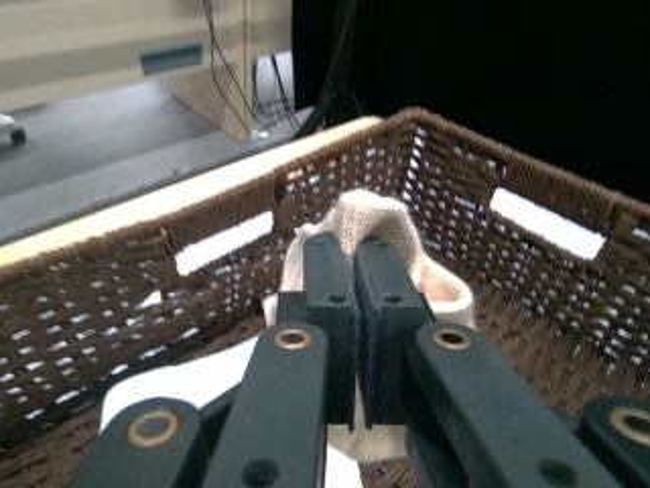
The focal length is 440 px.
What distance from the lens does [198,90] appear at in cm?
185.2

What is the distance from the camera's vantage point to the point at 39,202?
4.514 feet

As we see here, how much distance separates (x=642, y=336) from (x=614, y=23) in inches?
38.74

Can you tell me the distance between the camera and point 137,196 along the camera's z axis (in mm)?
1451

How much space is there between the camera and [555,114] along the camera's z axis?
3.844ft

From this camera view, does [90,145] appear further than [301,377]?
Yes

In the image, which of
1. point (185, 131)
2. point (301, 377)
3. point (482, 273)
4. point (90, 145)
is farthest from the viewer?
point (185, 131)

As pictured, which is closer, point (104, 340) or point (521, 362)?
point (104, 340)

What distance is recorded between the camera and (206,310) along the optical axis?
29.6 cm

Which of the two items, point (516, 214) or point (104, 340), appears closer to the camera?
point (104, 340)

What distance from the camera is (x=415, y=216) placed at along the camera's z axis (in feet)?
1.336

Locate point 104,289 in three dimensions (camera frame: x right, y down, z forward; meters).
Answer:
(-0.122, 0.025, 0.236)

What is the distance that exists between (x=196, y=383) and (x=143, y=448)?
237 millimetres

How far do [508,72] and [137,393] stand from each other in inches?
49.79

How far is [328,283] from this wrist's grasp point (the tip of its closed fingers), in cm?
2.6

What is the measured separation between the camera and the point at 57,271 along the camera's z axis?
21.1 centimetres

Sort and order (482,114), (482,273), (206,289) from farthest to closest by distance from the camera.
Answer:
(482,114) > (482,273) > (206,289)

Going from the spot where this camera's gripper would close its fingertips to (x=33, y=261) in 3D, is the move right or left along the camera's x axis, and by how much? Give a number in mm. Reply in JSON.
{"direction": "left", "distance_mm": 143}

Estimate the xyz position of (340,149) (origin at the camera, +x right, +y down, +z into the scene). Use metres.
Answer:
(0.011, -0.069, 0.322)

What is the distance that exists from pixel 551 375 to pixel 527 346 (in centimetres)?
2.6

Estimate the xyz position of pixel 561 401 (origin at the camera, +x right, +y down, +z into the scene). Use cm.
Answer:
(15.7, 10.5, 30.1)

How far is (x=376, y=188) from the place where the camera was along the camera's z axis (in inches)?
14.83

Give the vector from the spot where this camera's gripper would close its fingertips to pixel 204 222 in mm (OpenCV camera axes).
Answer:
(-76, -20, 148)

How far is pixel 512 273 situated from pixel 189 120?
1.779 m

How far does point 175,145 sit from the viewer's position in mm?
1722

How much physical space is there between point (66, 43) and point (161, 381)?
127.2 cm

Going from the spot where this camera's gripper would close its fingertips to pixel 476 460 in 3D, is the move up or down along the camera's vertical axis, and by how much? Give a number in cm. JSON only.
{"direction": "down", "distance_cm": 1.9}
